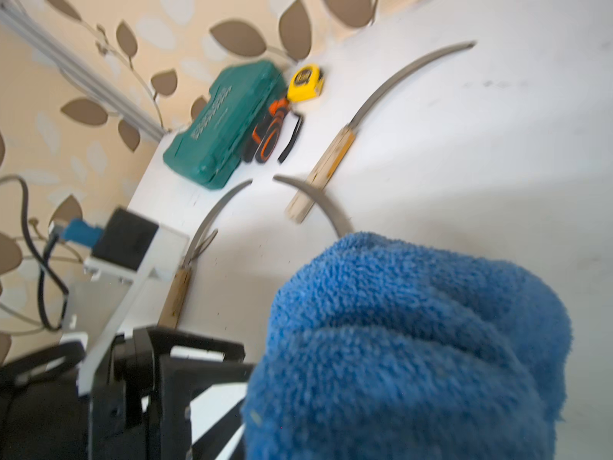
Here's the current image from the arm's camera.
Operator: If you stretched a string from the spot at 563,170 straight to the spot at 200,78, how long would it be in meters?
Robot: Around 0.671 m
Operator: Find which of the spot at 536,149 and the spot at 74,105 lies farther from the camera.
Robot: The spot at 74,105
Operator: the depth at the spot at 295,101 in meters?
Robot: Around 0.438 m
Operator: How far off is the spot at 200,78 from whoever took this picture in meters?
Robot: Around 0.601 m
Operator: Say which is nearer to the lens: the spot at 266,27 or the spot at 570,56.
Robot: The spot at 570,56
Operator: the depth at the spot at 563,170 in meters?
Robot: Around 0.203 m
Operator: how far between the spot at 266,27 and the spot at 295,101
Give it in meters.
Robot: Around 0.170 m
